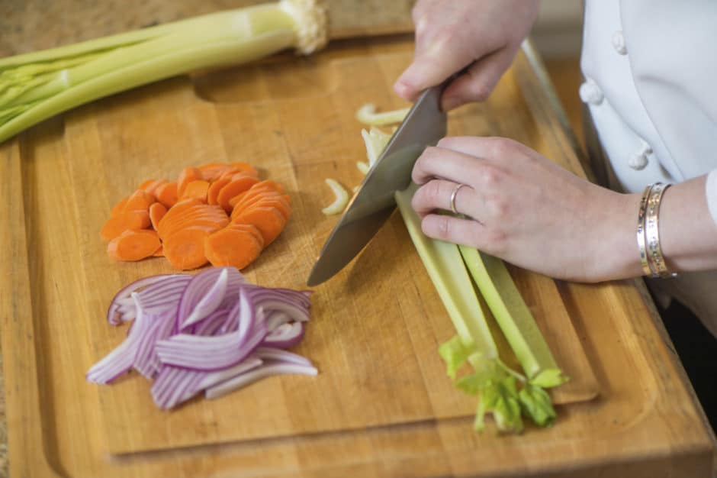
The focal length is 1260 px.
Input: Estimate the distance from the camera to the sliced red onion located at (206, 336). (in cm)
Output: Its depth is about 92.8cm.
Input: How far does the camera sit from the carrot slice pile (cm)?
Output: About 101.0cm.
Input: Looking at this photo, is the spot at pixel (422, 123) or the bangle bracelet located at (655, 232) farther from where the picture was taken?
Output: The spot at pixel (422, 123) is more distant.
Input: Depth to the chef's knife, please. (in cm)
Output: The chef's knife sits about 101.4cm away.
